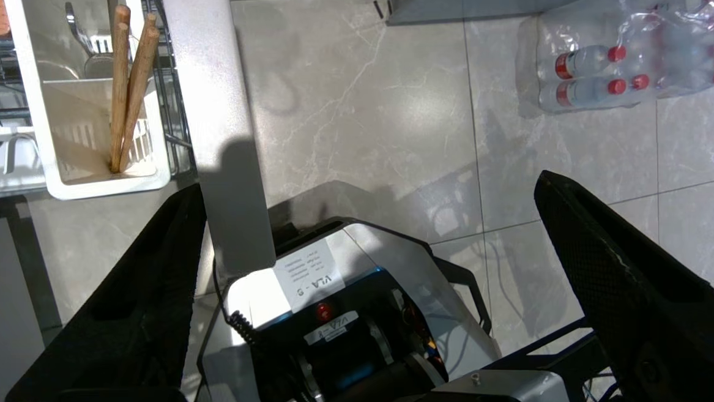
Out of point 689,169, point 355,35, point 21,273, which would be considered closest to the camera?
point 21,273

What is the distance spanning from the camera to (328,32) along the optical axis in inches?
35.57

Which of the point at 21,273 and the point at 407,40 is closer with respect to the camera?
the point at 21,273

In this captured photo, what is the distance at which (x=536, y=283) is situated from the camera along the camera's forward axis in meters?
1.15

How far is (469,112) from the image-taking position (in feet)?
3.37

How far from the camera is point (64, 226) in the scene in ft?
2.62

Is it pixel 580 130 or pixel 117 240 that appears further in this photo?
pixel 580 130

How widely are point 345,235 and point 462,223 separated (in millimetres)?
470

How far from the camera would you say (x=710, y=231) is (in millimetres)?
1330

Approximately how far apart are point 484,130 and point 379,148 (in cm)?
29.3

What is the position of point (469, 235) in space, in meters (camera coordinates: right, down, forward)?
(0.299, 0.094, 1.072)

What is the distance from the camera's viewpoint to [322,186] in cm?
94.4

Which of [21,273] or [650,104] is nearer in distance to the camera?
[21,273]

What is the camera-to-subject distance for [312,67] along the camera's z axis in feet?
2.96

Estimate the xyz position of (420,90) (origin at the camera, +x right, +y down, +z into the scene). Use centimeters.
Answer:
(15.2, -27.1, 98.6)

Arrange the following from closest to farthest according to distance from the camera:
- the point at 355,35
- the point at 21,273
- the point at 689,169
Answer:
the point at 21,273 < the point at 355,35 < the point at 689,169

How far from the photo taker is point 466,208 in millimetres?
1059

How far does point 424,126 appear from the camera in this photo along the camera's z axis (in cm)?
99.8

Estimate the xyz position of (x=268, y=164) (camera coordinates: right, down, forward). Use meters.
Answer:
(-0.201, -0.083, 0.898)

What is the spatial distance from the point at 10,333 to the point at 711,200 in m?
1.86

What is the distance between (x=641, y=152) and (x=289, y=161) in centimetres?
103.1

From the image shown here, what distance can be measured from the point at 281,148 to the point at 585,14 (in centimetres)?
74.5

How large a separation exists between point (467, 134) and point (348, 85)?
1.094 feet
